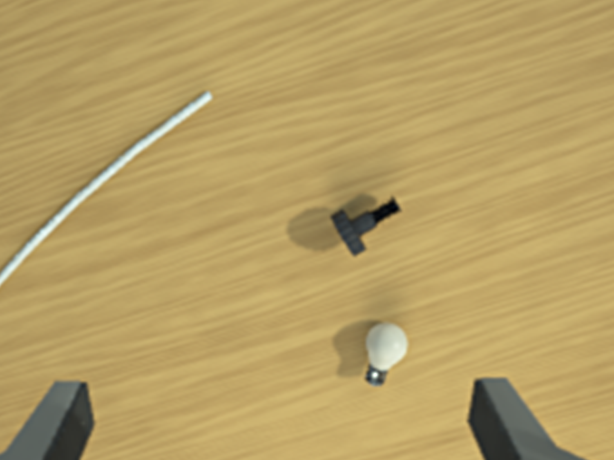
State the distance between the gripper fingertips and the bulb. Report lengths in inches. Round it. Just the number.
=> 10
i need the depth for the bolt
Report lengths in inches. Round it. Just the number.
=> 13
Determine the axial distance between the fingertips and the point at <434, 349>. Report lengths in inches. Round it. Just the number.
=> 9
